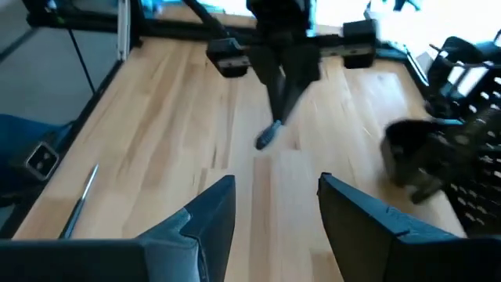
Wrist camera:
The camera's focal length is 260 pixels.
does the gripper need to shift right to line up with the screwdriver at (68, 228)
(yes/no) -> No
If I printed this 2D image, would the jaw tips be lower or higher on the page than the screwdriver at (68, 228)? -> Higher
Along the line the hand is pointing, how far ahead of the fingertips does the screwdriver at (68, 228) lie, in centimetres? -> 18.5 centimetres
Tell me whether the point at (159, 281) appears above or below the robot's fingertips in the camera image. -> Below
